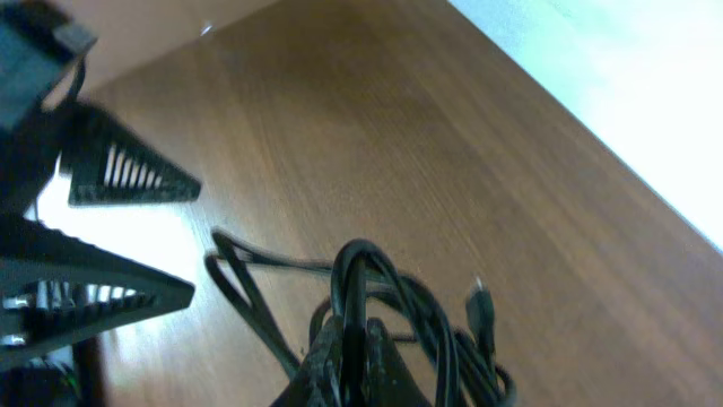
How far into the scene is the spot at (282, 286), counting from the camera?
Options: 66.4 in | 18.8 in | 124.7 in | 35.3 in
18.8 in
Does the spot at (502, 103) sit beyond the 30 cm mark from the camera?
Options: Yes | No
Yes
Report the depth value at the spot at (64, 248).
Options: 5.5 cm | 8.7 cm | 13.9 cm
13.9 cm
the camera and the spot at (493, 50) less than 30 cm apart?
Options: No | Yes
No
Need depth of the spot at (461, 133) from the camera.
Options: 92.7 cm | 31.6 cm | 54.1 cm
54.1 cm
